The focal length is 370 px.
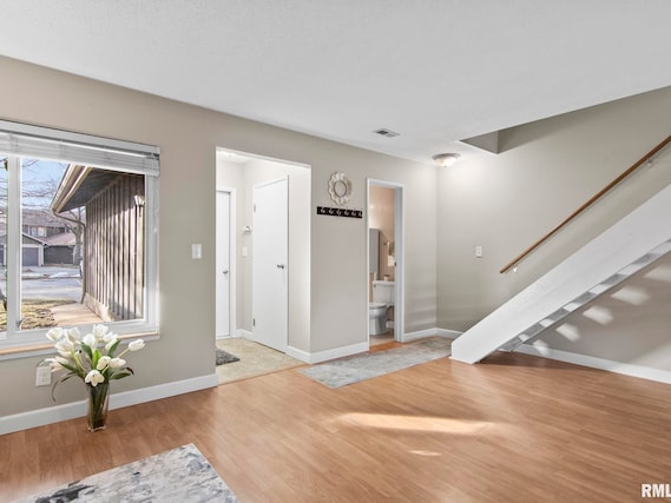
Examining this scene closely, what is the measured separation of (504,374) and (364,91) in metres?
3.09

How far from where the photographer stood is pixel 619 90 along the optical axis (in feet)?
9.90

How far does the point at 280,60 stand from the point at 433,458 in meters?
2.74

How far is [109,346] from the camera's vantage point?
8.59 feet

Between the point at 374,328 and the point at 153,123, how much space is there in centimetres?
387

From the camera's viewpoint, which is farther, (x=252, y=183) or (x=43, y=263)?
(x=252, y=183)

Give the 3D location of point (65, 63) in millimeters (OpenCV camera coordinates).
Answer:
(-1882, -1313, 2474)

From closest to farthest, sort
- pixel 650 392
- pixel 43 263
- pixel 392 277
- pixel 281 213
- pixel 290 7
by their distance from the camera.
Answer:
1. pixel 290 7
2. pixel 43 263
3. pixel 650 392
4. pixel 281 213
5. pixel 392 277

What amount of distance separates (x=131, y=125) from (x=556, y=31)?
3.04 m

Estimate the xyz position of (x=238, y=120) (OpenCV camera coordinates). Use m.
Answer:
(-0.94, -1.27, 3.52)

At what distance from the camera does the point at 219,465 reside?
2.13m

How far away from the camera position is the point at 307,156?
4064 millimetres

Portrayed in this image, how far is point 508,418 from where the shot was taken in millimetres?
2809

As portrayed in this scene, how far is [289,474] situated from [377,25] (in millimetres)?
2605

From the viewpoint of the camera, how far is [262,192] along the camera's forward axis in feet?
16.0

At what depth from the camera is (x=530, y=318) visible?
378 cm

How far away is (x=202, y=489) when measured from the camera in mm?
1903

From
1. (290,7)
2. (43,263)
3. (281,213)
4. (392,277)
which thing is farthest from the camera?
(392,277)

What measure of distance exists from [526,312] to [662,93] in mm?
2449

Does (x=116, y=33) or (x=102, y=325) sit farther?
(x=102, y=325)

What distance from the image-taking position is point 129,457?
218 centimetres

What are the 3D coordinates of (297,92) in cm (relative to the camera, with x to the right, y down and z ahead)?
(-31, -130, 298)

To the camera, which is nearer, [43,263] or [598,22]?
[598,22]
